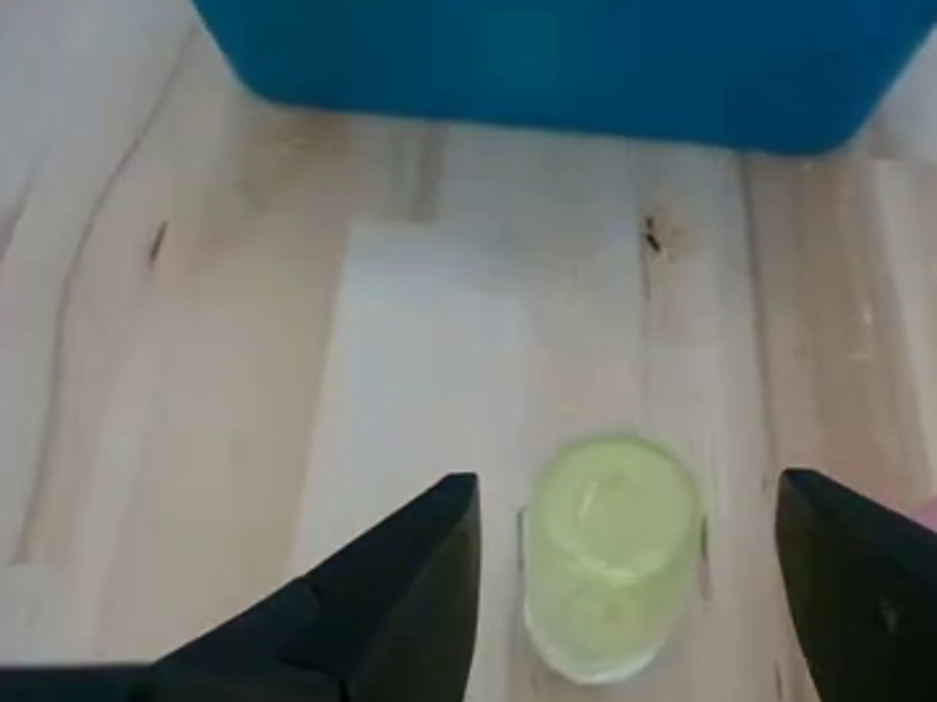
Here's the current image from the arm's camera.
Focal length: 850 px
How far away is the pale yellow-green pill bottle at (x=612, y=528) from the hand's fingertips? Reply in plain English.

The distance from the fingertips to the pale yellow-green pill bottle at (x=612, y=528) is 0.4 cm.

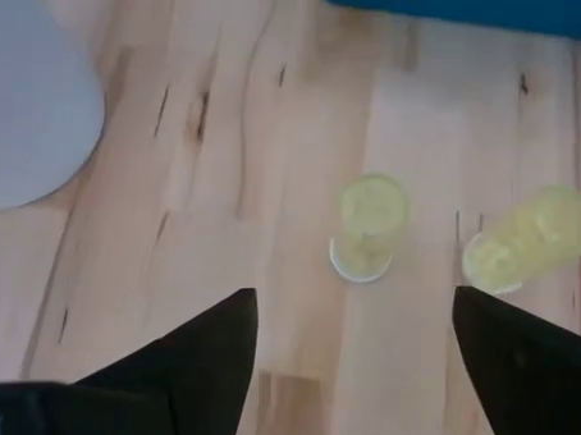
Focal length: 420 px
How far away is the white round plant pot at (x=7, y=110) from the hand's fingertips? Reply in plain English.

The distance from the fingertips to the white round plant pot at (x=7, y=110) is 14.7 cm.

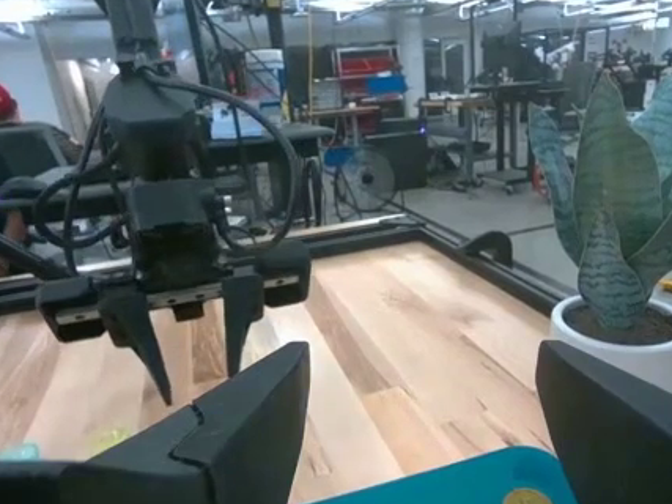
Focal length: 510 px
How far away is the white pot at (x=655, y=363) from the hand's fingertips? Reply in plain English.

The distance from the fingertips to the white pot at (x=655, y=363) is 28.1 cm.

